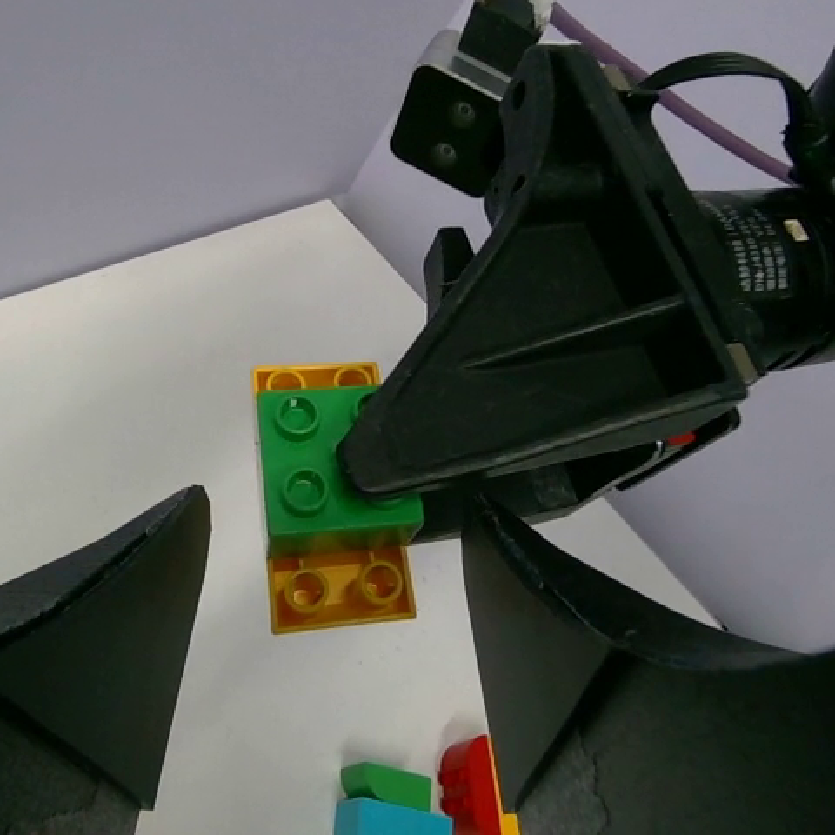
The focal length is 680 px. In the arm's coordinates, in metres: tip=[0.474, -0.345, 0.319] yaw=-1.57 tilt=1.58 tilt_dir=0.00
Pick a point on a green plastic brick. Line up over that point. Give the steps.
Green plastic brick: pixel (317, 514)
Where the gripper would land: (332, 502)
Gap right in the picture ≈ -0.007 m
Gap up in the picture ≈ -0.010 m
Picture right, in the arm's axes = (cos(yaw), sin(yaw)) = (cos(-1.57), sin(-1.57)) = (0.001, -1.000)
Picture up, in the arm's axes = (-sin(yaw), cos(yaw)) = (1.000, 0.001)
Move = gap right * picture right + gap up * picture up = -0.007 * (0.001, -1.000) + (-0.010) * (1.000, 0.001) = (-0.010, 0.007) m
New position = tip + move = (0.474, -0.345) + (-0.010, 0.007) = (0.464, -0.338) m
Length of the move = sqrt((-0.010)^2 + 0.007^2) = 0.012 m
Lined up to begin with (within 0.02 m)? 0.012 < 0.02, so yes
